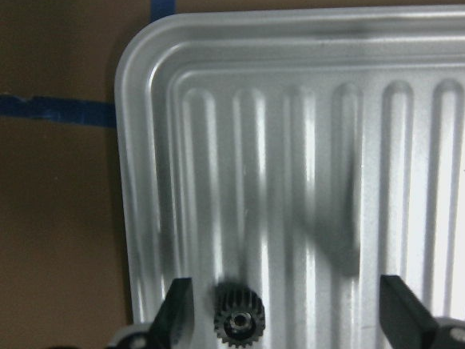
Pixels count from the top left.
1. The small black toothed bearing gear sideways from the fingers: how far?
2.0 centimeters to the left
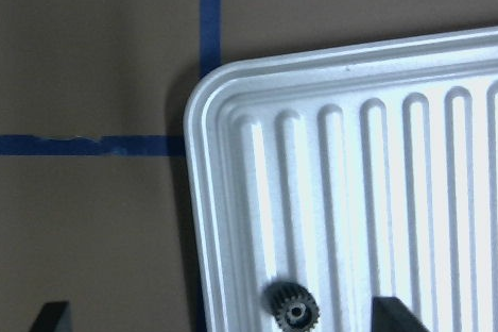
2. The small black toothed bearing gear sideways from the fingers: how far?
4.2 centimeters to the right
